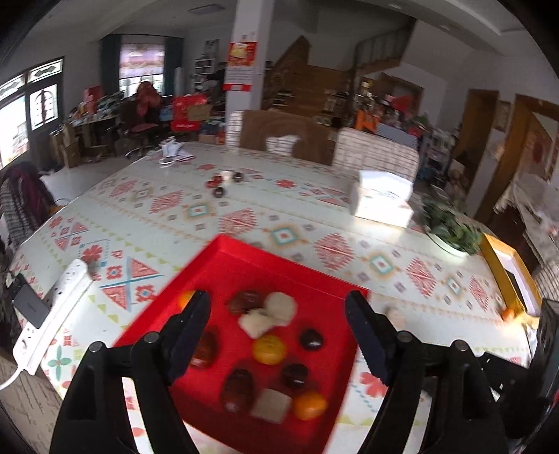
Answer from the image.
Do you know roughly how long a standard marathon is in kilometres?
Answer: About 42.2 km
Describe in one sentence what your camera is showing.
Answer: Black gripper fingers reach over a large table with a patterned cloth, where a red container holds assorted roundish items, with a furnished room and a staircase behind.
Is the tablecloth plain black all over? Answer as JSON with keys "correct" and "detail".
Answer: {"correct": false, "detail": "The tablecloth is white with a colourful, mostly red pattern."}
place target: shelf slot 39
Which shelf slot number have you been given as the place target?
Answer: Slot 39
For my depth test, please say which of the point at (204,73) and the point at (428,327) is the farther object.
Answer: point at (204,73)
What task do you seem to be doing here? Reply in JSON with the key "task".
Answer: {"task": "picking up or placing items at the red tray on the table"}
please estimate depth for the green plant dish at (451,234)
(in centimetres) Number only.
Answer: 39.5
